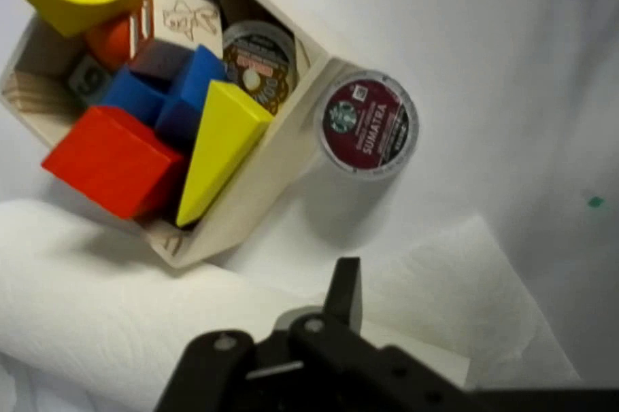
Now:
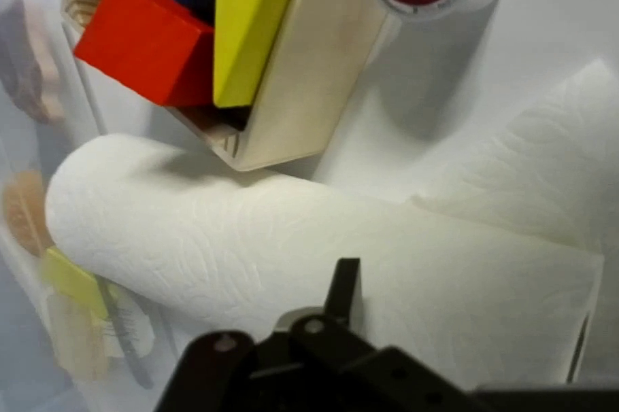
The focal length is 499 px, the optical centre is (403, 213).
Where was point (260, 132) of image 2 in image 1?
[203, 237]
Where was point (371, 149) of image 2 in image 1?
[289, 250]
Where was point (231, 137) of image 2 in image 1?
[174, 239]
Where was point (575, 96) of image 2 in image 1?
[459, 238]
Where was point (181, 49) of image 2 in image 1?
[151, 174]
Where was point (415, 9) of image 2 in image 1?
[354, 170]
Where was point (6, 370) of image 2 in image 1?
out of view
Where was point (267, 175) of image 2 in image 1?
[196, 267]
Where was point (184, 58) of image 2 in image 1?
[153, 182]
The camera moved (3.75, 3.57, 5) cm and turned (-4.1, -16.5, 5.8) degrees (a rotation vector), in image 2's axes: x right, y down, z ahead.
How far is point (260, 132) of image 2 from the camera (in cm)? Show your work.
In image 1: (203, 237)
Lens distortion: small
Without the rotation = (203, 237) rotated by (4.1, 16.5, -5.8) degrees = (358, 212)
Parallax in x = 358 - 260 = 98 px
Pixels from centre = 358 - 403 = -45 px
Depth = (focal length * move right - pixels from centre * move ahead) / parallax = (499 * 3.75 - (-45) * 5) / 98 = (1871.25 - (-225)) / 98 = 2096.25 / 98 = 21.4 cm
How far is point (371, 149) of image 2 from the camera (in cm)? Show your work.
In image 1: (289, 250)
Lens distortion: small
Without the rotation = (289, 250) rotated by (4.1, 16.5, -5.8) degrees = (437, 217)
Parallax in y = 217 - 149 = 68 px
Pixels from centre = 217 - 213 = 4 px
Depth = (focal length * move down - pixels from centre * move ahead) / parallax = (499 * 3.57 - 4 * 5) / 68 = (1781.43 - 20) / 68 = 1761.43 / 68 = 25.9 cm
